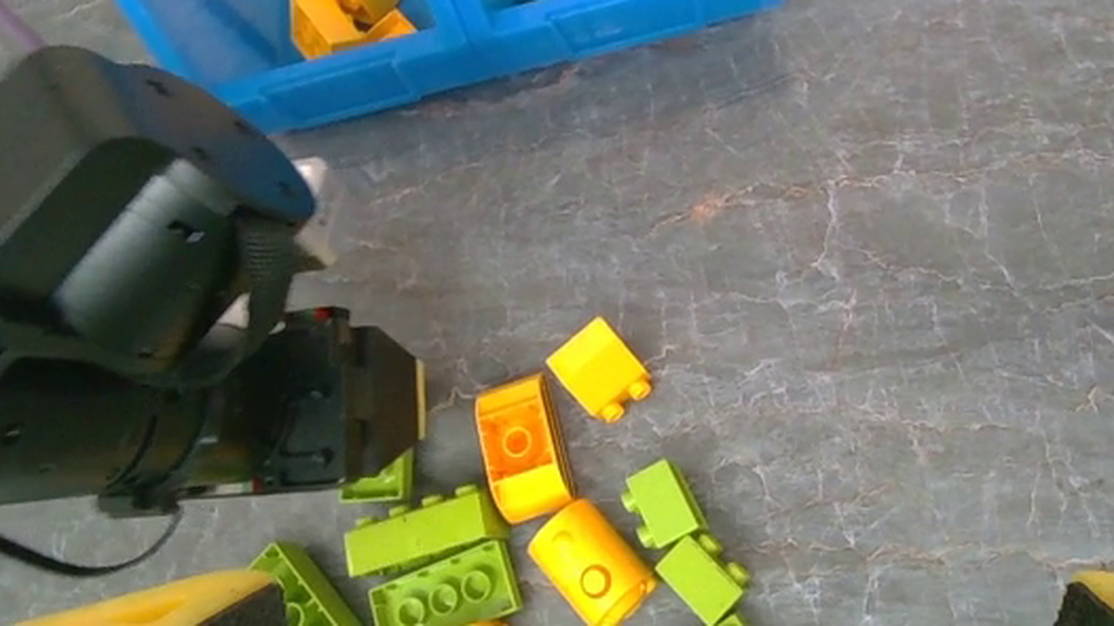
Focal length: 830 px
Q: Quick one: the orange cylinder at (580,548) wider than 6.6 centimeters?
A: no
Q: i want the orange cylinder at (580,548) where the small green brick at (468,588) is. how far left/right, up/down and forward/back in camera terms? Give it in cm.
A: 5.2 centimeters left, 2.5 centimeters down, 2.3 centimeters forward
